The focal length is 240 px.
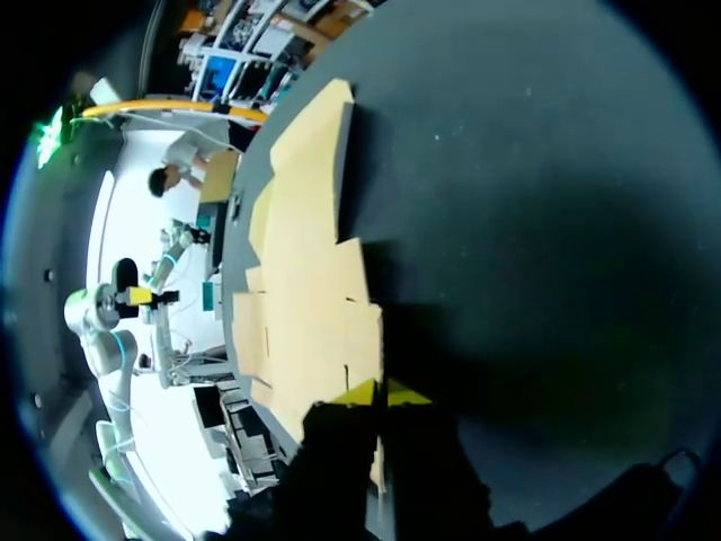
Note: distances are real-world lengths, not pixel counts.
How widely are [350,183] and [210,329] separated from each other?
10.532ft

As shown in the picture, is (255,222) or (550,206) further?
(255,222)

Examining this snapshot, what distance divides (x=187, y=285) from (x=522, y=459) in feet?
10.80

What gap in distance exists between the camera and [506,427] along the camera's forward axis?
0.277 feet

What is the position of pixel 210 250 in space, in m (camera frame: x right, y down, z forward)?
(-1.117, -0.256, 1.286)

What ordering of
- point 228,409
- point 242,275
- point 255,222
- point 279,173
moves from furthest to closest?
point 228,409
point 242,275
point 255,222
point 279,173

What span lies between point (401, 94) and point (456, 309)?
0.16m

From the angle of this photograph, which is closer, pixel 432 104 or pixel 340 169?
pixel 432 104

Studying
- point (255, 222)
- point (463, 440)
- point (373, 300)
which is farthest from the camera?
point (255, 222)

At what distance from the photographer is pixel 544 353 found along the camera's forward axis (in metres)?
0.08

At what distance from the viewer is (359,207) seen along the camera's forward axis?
16.1 cm

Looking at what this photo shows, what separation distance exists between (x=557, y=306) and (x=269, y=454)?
13.476 feet

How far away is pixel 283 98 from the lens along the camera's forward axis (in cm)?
36.1

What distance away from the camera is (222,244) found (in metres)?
1.13

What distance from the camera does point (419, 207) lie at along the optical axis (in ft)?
0.41

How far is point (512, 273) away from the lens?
0.292 feet

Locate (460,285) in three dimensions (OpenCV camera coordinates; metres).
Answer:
(0.040, -0.001, 0.107)

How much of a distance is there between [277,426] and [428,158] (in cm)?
40.2

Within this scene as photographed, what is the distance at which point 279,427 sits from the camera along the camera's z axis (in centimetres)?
30.3

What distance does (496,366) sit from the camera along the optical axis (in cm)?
9.2

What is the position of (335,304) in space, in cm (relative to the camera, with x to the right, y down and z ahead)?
(-3.1, 1.2, 17.5)

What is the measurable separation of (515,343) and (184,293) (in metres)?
3.28

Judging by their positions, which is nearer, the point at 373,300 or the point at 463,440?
the point at 463,440
